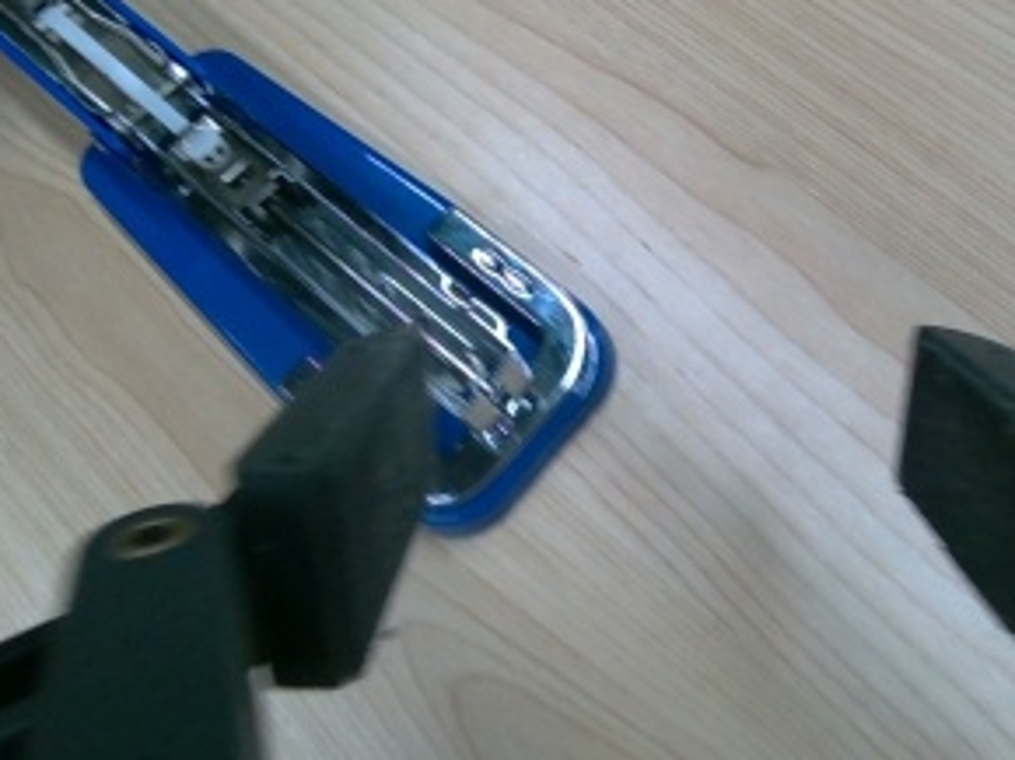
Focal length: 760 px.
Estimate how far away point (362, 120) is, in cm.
19.2
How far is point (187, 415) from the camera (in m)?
0.170
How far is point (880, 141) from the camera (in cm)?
18.3
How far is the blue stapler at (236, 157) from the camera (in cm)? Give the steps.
Physical size ≈ 4.9 cm
Opposite edges: (152, 256), (291, 95)
Size in pixels = √((291 - 152)² + (256 - 95)²) = 213 px
Depth = focal length · physical size / size in pixels = 760 · 4.9 / 213 = 17.5 cm
